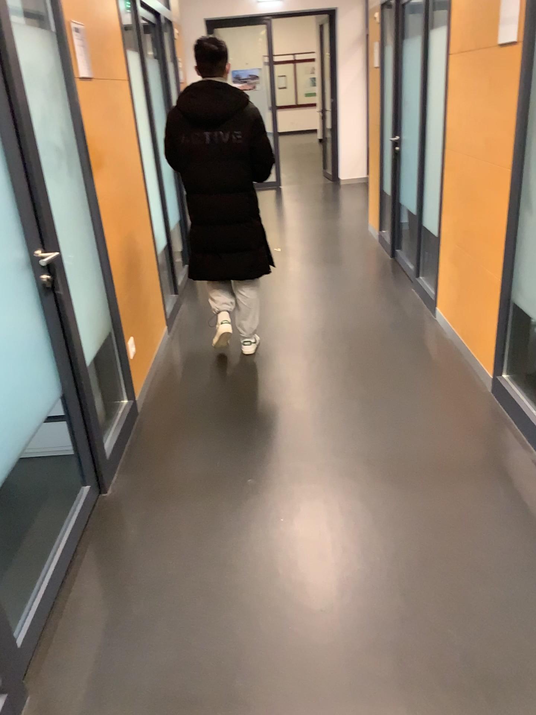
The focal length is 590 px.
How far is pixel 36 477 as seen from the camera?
2.58m

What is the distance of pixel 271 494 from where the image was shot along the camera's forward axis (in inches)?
93.7

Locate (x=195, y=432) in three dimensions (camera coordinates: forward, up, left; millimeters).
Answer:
(2857, -401, 344)

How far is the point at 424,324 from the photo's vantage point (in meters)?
3.90

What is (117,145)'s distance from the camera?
113 inches

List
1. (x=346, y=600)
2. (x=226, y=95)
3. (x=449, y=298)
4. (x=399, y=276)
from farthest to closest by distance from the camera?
(x=399, y=276) → (x=449, y=298) → (x=226, y=95) → (x=346, y=600)

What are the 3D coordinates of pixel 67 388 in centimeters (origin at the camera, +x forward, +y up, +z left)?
(213, -14, 72)

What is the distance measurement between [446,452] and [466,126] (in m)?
1.75

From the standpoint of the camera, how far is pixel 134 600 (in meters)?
1.92

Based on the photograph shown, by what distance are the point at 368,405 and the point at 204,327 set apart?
1.56 meters

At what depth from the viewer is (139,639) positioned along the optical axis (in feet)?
5.82

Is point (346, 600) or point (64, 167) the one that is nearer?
point (346, 600)

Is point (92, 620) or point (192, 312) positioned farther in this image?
point (192, 312)

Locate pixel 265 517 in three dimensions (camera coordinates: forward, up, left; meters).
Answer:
(2.26, -0.64, 0.01)

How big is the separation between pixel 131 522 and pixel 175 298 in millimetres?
2648

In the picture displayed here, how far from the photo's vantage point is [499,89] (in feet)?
8.52

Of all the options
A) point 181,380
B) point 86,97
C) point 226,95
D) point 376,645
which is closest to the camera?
point 376,645

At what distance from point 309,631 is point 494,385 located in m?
1.59

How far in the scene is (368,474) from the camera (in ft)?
8.02

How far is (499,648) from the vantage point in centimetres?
166

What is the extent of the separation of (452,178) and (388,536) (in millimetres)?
2252

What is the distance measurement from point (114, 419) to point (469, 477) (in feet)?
5.31

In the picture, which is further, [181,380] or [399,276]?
[399,276]
